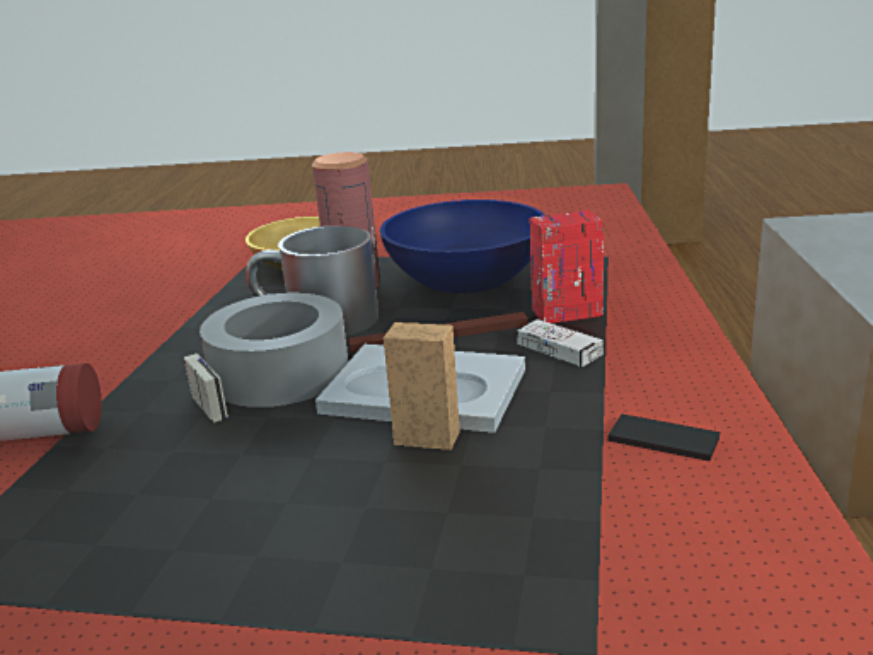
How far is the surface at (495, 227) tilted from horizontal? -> 57°
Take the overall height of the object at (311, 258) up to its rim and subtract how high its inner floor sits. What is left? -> 0.074 m
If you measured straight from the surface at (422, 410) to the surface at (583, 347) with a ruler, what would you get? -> 0.170 m
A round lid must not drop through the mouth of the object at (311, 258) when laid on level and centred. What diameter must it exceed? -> 0.077 m
